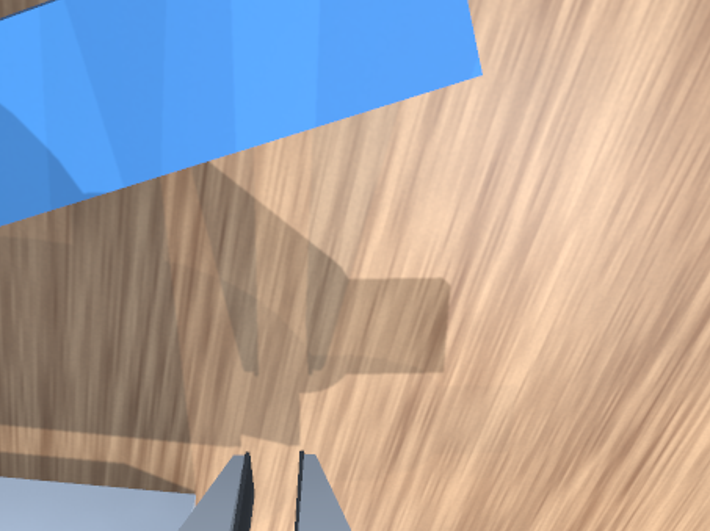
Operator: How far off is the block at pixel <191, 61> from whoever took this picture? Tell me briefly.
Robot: 0.090 metres or so.
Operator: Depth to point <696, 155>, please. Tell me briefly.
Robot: 0.115 metres.
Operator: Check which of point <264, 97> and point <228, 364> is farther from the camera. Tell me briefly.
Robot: Point <228, 364> sits farther back.
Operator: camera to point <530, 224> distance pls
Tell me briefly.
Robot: About 0.120 metres from the camera.
